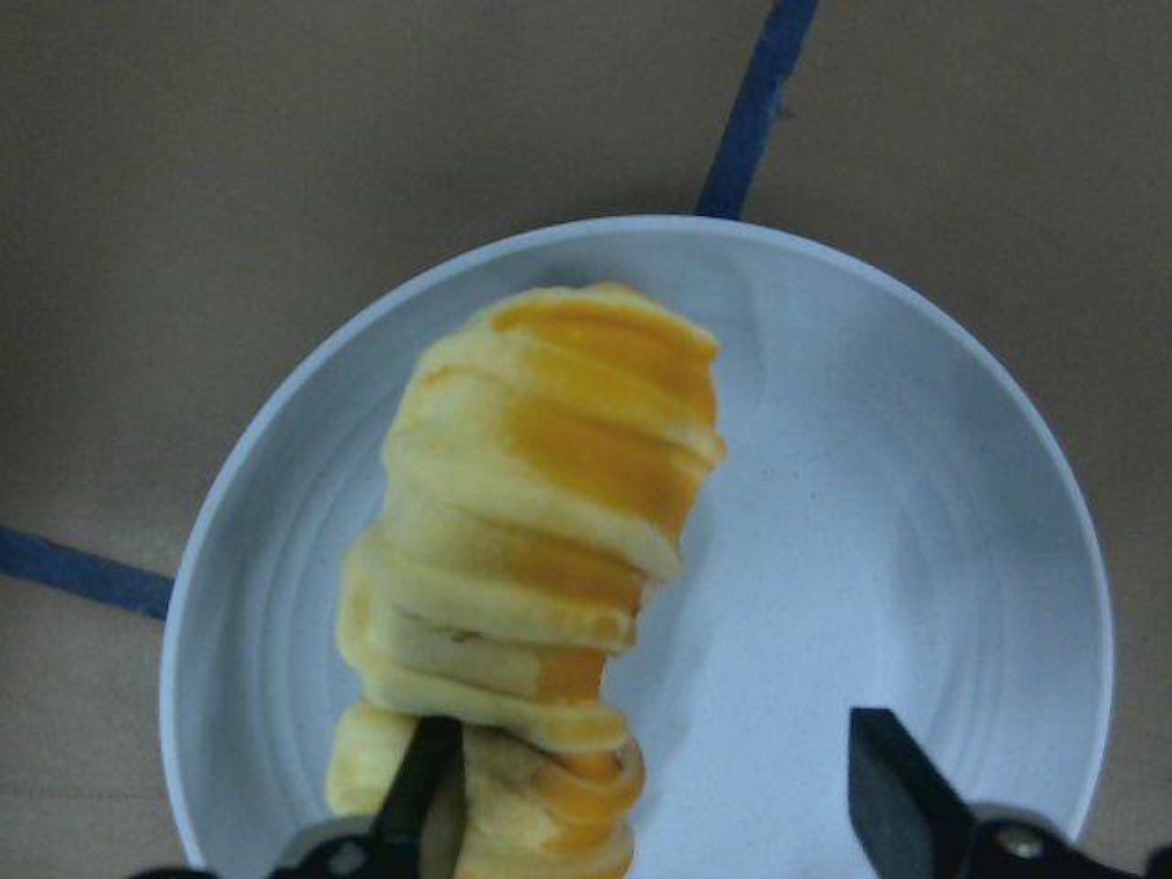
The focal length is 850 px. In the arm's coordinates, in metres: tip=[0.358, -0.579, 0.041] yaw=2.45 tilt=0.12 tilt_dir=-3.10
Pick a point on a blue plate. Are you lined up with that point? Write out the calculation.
Blue plate: at (914, 458)
Going straight down, the gripper lands at: (624, 678)
Gap right in the image ≈ 0.067 m
Gap up in the image ≈ 0.051 m
Image right, in the arm's axes = (cos(yaw), sin(yaw)) = (cos(2.45), sin(2.45)) = (-0.770, 0.638)
Image up, in the arm's axes = (-sin(yaw), cos(yaw)) = (-0.638, -0.770)
Move = gap right * image right + gap up * image up = 0.067 * (-0.770, 0.638) + 0.051 * (-0.638, -0.770) = (-0.084, 0.003) m
New position = tip + move = (0.358, -0.579) + (-0.084, 0.003) = (0.274, -0.576) m
Length of the move = sqrt((-0.084)^2 + 0.003^2) = 0.084 m
Lined up (within 0.02 m)? 0.084 >= 0.02, so no
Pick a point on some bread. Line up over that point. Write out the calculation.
Bread: at (531, 550)
Going straight down, the gripper lands at: (624, 678)
Gap right in the image ≈ -0.022 m
Gap up in the image ≈ 0.040 m
Image right, in the arm's axes = (cos(yaw), sin(yaw)) = (cos(2.45), sin(2.45)) = (-0.770, 0.638)
Image up, in the arm's axes = (-sin(yaw), cos(yaw)) = (-0.638, -0.770)
Move = gap right * image right + gap up * image up = -0.022 * (-0.770, 0.638) + 0.040 * (-0.638, -0.770) = (-0.009, -0.045) m
New position = tip + move = (0.358, -0.579) + (-0.009, -0.045) = (0.349, -0.624) m
Length of the move = sqrt((-0.009)^2 + (-0.045)^2) = 0.046 m
Already lined up (within 0.02 m)? 0.046 >= 0.02, so no
